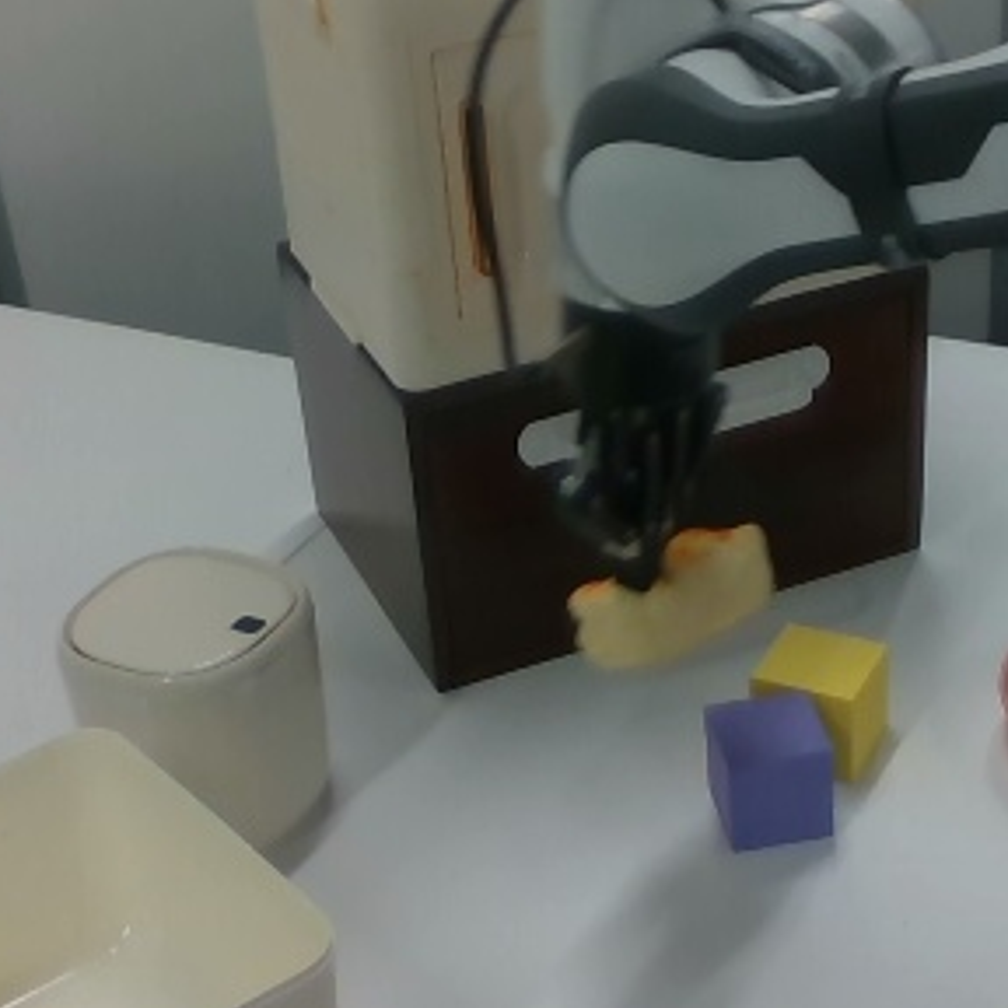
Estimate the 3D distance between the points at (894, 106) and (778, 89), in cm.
8.0
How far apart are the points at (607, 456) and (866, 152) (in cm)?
29.1
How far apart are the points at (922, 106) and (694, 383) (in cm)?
28.1
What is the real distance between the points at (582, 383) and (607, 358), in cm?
2.3
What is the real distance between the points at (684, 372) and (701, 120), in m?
0.221
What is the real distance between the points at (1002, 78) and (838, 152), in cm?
6.4
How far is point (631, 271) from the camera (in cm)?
81.1
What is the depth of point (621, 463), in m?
1.016
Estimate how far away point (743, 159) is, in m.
0.769
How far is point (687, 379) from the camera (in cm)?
98.7
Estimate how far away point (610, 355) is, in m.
0.977
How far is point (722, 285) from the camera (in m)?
0.800
